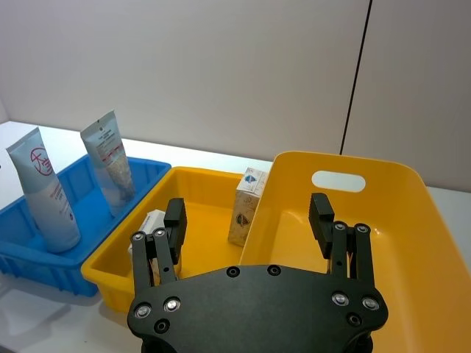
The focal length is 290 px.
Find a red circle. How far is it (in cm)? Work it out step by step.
Position in the image: (41, 161)
Edges: (35, 148), (45, 175)
Apparent size = √((45 - 35)² + (175 - 148)²) = 29 px
Actual size ≈ 3.7 cm
Depth = focal length · actual size / apparent size = 290 · 3.7 / 29 = 37.0 cm
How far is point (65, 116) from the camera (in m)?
0.793
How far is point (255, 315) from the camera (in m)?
0.101
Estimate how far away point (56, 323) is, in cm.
33.7
